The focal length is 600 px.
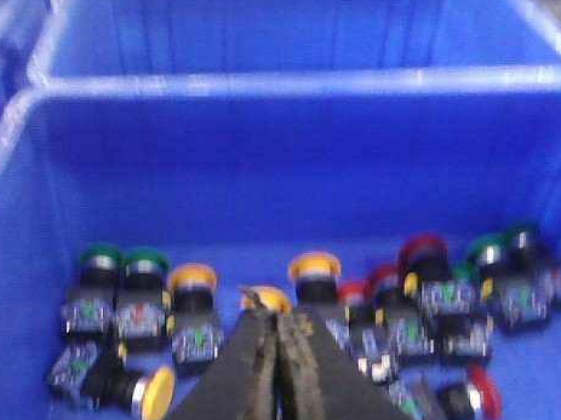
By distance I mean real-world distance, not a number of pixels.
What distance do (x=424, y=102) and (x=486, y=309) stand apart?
0.541ft

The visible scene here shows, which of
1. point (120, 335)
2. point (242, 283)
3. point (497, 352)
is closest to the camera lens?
point (120, 335)

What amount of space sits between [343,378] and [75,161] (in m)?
0.383

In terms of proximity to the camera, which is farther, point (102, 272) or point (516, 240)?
point (516, 240)

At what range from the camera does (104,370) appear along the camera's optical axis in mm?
388

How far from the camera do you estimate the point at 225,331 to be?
17.74 inches

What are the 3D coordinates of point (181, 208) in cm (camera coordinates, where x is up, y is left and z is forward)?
(0.1, 7.9, 47.4)

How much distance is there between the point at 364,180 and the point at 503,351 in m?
0.165

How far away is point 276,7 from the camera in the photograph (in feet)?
2.282

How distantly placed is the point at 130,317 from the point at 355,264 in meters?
0.192

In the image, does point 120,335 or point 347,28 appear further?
point 347,28

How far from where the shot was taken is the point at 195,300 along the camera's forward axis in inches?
17.20

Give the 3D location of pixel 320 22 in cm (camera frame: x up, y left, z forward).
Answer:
(22.2, -4.7, 71.1)

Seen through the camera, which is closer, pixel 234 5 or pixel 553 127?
pixel 553 127

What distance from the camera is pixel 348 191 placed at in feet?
1.576

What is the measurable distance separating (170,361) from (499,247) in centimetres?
27.2

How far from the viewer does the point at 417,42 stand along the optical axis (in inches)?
29.07

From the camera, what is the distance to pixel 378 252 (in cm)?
51.6

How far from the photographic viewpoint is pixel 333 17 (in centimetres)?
71.0

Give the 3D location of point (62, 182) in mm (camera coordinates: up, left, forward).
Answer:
(20, 158, 432)

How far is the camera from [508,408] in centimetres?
41.1

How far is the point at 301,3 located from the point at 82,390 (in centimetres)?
49.6

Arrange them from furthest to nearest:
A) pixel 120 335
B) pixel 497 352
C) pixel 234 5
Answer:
1. pixel 234 5
2. pixel 497 352
3. pixel 120 335
